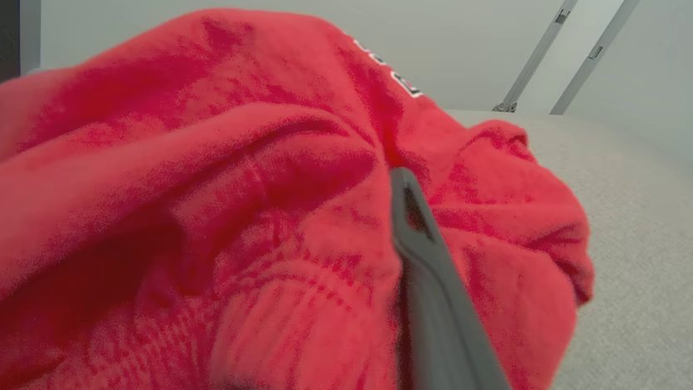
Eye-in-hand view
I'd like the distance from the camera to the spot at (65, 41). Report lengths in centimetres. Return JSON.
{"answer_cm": 46}

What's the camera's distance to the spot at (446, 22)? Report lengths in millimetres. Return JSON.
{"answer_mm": 757}

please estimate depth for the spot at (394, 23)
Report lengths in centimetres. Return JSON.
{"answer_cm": 69}

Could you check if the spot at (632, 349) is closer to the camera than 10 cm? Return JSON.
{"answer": false}

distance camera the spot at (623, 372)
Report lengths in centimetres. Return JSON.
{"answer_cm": 22}

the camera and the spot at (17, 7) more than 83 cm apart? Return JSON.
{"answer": false}

